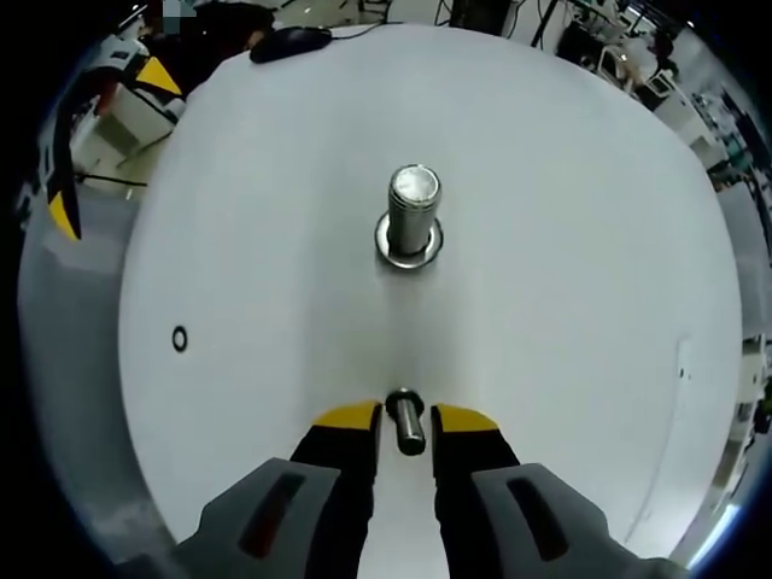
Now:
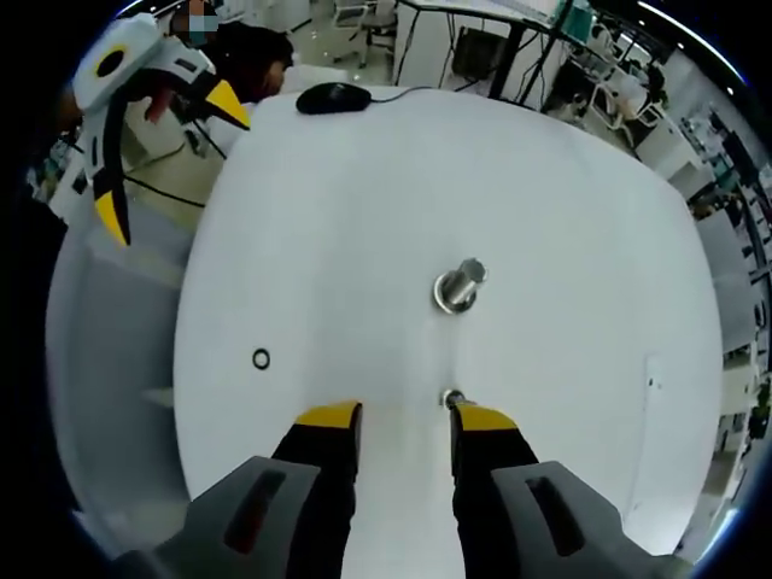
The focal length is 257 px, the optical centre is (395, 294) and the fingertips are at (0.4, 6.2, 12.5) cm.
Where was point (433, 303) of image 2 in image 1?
[379, 255]
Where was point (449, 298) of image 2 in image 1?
[402, 249]
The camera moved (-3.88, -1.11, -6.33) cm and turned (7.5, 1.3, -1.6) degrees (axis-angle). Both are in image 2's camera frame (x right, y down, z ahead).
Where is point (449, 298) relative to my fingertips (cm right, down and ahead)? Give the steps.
In image 1: (402, 249)
Lens distortion: small
Corrected for the turn = (402, 249) rotated by (-7.5, -1.3, 1.6) degrees = (397, 283)
Shift in x = 397 − 449 = -52 px
Pixels from centre = 397 − 395 = 2 px
Depth = (focal length × move right − pixels from centre × move ahead) ÷ shift = (257 × (-3.88) − 2 × (-6.33)) ÷ (-52) = (-997.16 − (-12.66)) ÷ (-52) = -984.5 ÷ (-52) = 18.9 cm
Right of the camera = (x − centre x) × depth ÷ focal length = (449 − 395) × 18.9 ÷ 257 = 4.0 cm
Down from the camera = (y − centre y) × depth ÷ focal length = (298 − 294) × 18.9 ÷ 257 = 0.3 cm
From the fingertips = (right, down, depth) − fingertips = (4.0, 0.3, 18.9) − (0.4, 6.2, 12.5) = (3.6, -5.9, 6.4) cm
Would closing now pinch that exact spot? no
